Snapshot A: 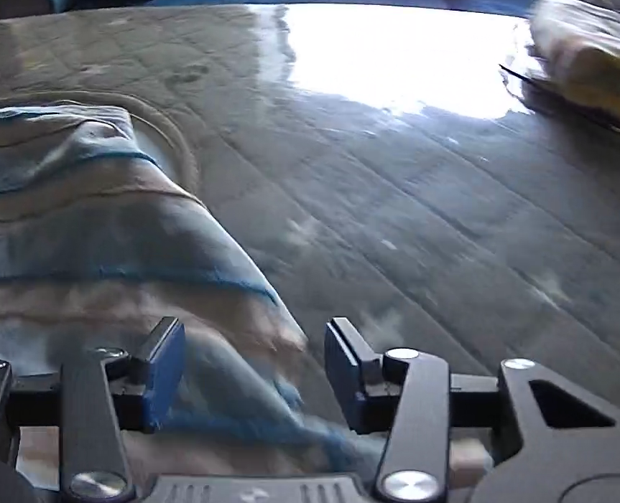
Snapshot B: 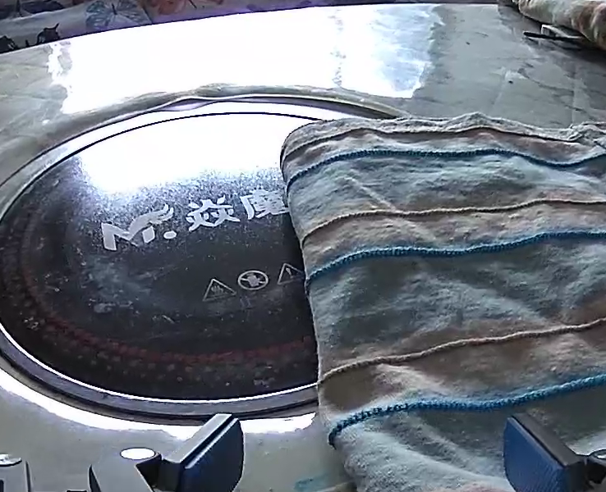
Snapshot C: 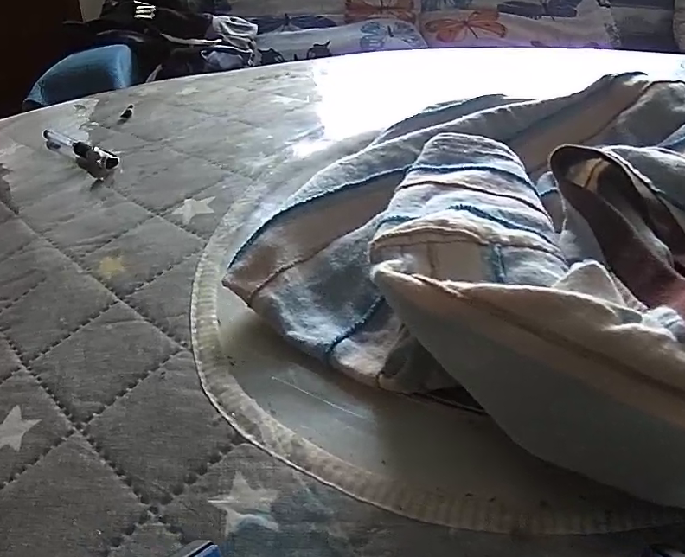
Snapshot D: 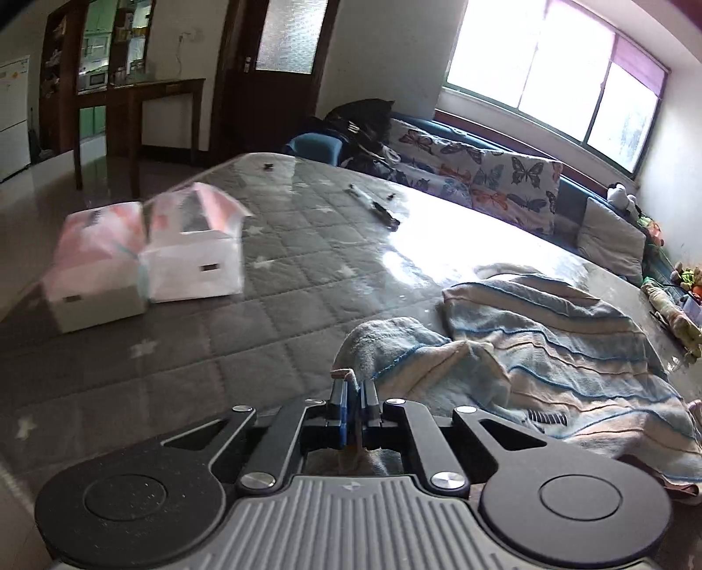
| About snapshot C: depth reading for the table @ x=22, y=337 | 26.7 centimetres |
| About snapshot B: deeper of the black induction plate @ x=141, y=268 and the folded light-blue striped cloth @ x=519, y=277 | The black induction plate |
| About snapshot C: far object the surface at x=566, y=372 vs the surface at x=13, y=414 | The surface at x=13, y=414 |
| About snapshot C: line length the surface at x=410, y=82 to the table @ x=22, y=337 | 34.6 centimetres |
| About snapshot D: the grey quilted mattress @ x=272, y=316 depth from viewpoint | 26.7 centimetres |
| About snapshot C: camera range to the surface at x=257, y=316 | 25.7 centimetres |
